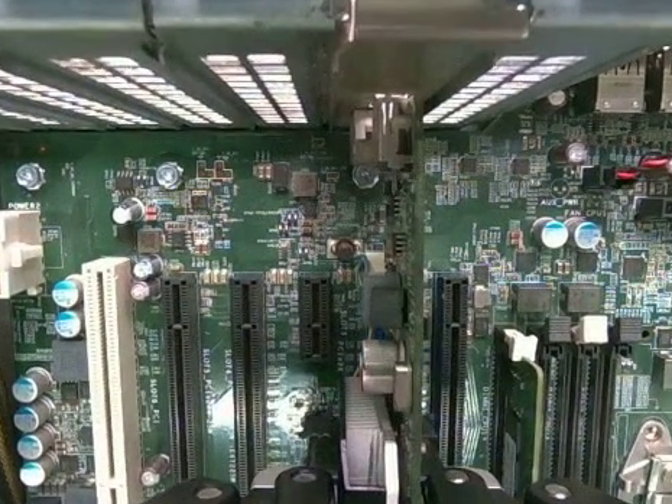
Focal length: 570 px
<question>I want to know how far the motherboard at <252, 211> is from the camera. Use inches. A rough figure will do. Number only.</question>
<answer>7</answer>
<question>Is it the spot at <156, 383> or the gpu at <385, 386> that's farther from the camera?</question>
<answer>spot at <156, 383></answer>
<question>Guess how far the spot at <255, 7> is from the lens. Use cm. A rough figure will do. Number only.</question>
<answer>6</answer>
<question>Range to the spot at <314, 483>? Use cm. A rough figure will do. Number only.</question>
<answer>11</answer>
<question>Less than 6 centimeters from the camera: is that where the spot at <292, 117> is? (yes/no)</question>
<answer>no</answer>
